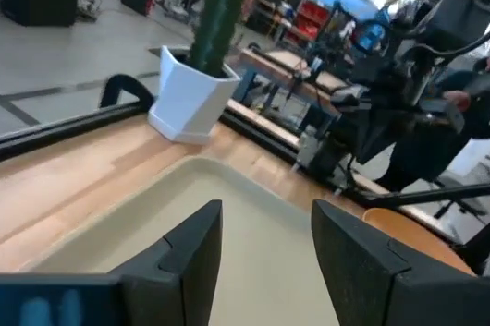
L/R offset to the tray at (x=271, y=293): Right by 23mm
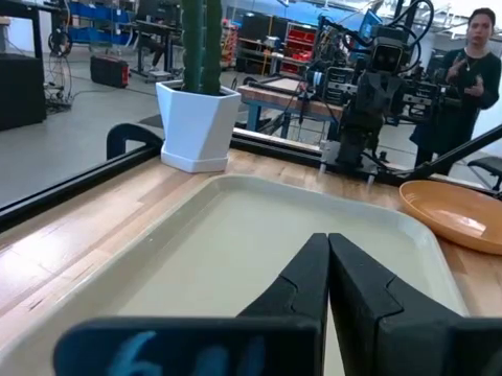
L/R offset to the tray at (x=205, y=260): Left by 117mm
